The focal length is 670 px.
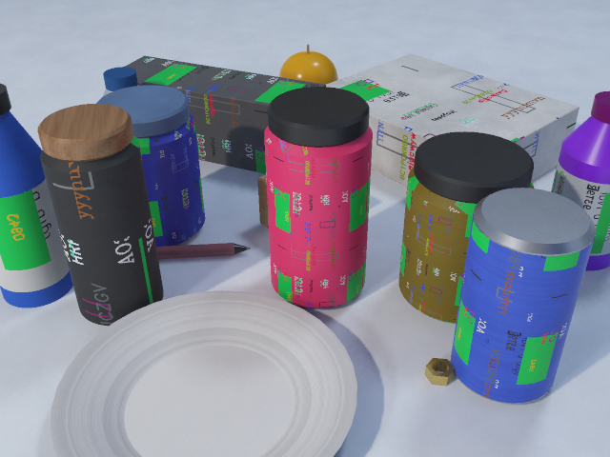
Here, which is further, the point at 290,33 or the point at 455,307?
the point at 290,33

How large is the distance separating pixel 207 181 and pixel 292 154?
0.812 ft

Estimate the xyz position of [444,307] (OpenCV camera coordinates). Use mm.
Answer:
(97, 55, 466)

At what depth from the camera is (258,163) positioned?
659mm

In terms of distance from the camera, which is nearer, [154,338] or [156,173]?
[154,338]

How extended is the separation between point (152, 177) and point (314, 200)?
14.9cm

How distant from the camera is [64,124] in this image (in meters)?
0.413

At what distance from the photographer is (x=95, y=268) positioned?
443 mm

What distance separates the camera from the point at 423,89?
688 millimetres

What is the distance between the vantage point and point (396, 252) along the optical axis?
552 millimetres

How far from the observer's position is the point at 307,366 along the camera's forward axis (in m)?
0.432

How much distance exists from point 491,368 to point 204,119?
0.384 m

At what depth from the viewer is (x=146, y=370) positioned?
1.436 ft

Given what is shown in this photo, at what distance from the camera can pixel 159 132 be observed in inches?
19.77

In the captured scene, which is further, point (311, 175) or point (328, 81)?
point (328, 81)

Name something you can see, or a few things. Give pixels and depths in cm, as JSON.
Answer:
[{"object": "pen", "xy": [199, 250], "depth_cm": 54.2}, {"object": "plate", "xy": [208, 383], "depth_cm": 42.9}]

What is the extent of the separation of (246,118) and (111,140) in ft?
0.811

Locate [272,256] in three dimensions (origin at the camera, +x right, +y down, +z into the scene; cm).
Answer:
(-2.4, 2.1, 48.9)
